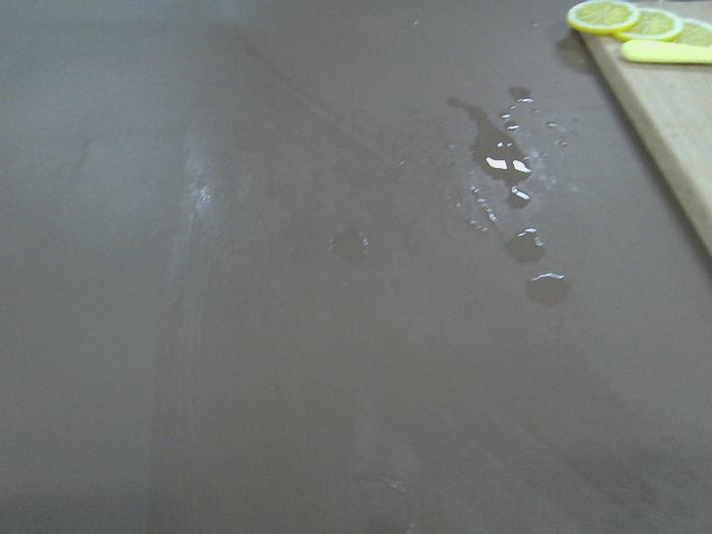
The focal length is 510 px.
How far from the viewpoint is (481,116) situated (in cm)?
40.4

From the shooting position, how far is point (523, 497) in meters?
0.233

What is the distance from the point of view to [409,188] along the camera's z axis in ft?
1.175

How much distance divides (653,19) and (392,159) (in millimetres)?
269

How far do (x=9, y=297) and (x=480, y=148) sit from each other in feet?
1.077

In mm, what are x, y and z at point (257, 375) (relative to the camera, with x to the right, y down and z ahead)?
(-53, 59, 275)

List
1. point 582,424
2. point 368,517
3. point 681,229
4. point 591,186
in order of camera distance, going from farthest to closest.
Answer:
point 591,186
point 681,229
point 582,424
point 368,517

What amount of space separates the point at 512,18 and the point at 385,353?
381mm

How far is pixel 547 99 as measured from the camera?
1.356 feet

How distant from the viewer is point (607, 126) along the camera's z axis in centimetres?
39.0

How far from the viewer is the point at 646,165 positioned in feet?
1.190

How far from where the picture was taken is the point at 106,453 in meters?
0.253

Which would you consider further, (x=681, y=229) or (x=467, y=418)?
(x=681, y=229)

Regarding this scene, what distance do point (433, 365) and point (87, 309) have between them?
0.673ft

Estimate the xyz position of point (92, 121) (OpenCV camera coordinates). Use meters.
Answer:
(-0.216, -0.117, 0.419)

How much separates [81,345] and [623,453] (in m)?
0.289

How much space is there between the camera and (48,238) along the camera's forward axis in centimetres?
34.2

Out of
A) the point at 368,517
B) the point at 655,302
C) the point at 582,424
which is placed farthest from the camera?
the point at 655,302

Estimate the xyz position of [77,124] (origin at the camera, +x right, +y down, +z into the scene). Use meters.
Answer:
(-0.228, -0.115, 0.418)

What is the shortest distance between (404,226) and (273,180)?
0.337 ft

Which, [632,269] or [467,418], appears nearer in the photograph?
[467,418]

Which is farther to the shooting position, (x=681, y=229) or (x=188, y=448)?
(x=681, y=229)

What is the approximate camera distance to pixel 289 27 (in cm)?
50.1
